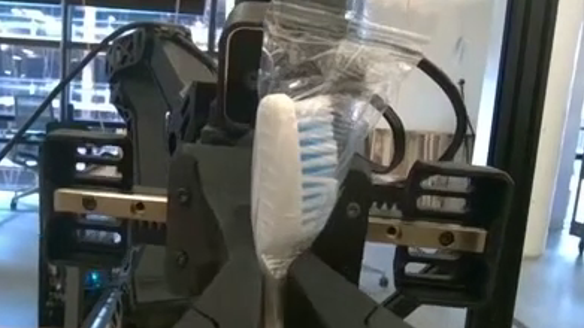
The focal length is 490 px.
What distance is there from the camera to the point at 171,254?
7.14 inches

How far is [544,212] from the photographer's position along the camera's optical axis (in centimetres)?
418.0

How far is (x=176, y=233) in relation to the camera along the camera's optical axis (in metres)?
0.179

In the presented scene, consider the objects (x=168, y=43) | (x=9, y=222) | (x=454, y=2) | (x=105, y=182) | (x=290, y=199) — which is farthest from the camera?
(x=454, y=2)

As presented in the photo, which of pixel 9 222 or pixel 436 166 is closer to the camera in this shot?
pixel 436 166

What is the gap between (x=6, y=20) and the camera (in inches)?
158.80

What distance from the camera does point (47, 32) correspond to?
4.101m

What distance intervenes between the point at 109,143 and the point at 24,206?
450.4 centimetres

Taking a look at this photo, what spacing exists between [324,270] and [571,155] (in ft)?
16.474

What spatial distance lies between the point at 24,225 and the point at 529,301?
150.91 inches

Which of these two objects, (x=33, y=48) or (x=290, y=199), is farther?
(x=33, y=48)

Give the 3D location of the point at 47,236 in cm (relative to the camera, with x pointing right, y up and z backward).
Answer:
(-10.2, -3.0, -18.8)

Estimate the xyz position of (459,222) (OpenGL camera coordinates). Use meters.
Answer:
(0.068, -0.024, -0.208)

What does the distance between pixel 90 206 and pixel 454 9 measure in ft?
15.641

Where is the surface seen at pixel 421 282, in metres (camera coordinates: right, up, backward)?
(0.054, -0.051, -0.214)

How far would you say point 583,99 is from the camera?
15.139 ft

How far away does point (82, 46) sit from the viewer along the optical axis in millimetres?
4170

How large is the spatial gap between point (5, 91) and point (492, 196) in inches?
187.31

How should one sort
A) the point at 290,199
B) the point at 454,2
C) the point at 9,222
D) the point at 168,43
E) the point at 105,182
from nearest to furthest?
1. the point at 290,199
2. the point at 105,182
3. the point at 168,43
4. the point at 9,222
5. the point at 454,2

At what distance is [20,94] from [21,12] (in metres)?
0.729

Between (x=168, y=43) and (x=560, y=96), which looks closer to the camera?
(x=168, y=43)

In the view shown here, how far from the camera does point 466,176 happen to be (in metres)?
0.201

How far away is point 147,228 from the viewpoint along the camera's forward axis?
0.199m
